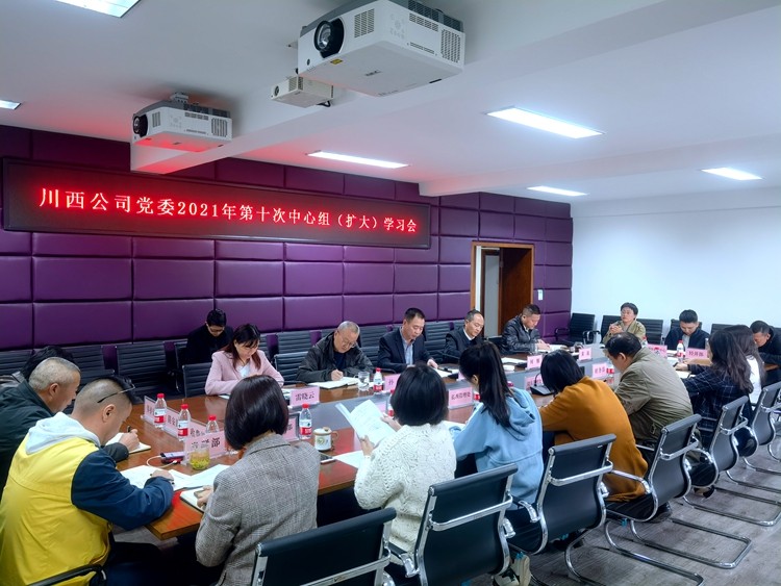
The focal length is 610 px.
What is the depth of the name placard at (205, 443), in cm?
280.4
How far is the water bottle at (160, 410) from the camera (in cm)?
333.6
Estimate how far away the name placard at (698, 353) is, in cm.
603.8
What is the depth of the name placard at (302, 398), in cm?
388.9
